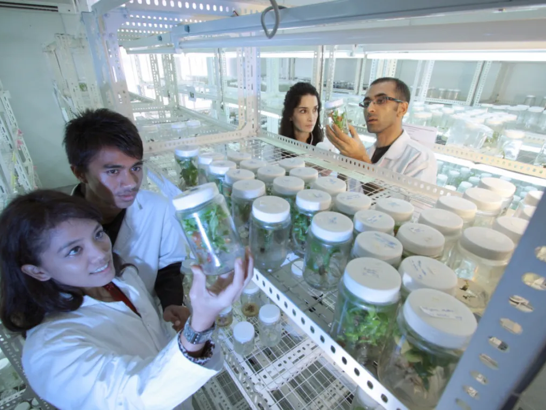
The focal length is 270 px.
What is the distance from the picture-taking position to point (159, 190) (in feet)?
5.92

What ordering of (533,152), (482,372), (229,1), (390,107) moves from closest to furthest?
(482,372) < (229,1) < (390,107) < (533,152)

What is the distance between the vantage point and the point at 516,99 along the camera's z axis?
2889mm

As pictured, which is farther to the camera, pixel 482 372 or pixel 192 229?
pixel 192 229

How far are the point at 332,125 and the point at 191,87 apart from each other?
112 inches

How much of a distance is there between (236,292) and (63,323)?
0.48 metres

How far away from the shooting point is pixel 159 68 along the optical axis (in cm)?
255

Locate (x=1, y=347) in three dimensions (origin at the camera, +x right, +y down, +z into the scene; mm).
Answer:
(-1016, 533, 1020)

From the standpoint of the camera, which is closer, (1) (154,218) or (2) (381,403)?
(2) (381,403)

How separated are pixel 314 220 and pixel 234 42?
1.82 feet

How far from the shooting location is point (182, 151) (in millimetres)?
1088

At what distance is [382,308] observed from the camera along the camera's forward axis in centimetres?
42

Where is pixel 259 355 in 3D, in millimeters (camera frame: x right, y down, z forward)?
(-55, 591, 1059)

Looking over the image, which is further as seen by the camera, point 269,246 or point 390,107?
point 390,107

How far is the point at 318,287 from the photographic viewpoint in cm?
61

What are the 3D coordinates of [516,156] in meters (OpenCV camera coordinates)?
(1.52, -0.30, 1.67)

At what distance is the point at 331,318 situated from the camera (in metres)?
0.53

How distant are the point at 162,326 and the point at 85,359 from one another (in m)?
0.49

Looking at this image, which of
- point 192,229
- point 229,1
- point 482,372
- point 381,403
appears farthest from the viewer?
point 229,1

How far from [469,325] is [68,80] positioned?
383 cm

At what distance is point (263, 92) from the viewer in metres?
4.60

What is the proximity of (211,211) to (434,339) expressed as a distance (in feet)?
1.47

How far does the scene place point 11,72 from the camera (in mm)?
3775
